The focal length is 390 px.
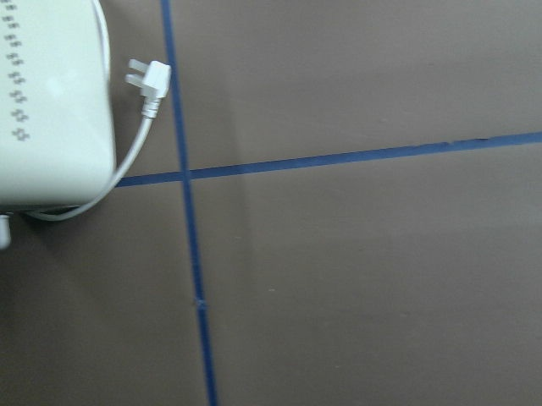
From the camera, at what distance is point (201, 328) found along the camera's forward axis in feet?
1.377

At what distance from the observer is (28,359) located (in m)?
0.446

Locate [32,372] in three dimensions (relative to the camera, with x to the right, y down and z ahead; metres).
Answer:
(-0.271, 0.190, 0.445)

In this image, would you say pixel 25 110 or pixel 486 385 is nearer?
pixel 25 110

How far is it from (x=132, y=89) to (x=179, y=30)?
0.080m

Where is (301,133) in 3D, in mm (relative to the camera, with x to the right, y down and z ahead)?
(30, -74, 402)

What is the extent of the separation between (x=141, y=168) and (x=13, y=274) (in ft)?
0.639

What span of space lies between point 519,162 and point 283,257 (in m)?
0.246

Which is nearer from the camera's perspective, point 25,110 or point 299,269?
point 25,110

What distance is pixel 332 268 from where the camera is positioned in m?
0.401

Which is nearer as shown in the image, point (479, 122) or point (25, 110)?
point (25, 110)

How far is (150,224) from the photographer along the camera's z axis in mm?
425

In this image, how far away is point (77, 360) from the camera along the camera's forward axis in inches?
17.25

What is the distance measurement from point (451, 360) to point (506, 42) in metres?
0.313

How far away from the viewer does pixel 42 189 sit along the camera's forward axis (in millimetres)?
319

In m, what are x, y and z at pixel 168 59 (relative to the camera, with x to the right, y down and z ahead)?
(-0.108, -0.154, 0.416)

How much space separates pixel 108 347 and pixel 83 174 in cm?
20.4

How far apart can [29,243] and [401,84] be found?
436 millimetres

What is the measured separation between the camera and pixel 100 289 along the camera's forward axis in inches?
17.06

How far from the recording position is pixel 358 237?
15.63 inches

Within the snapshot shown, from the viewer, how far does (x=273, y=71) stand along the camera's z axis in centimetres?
40.4
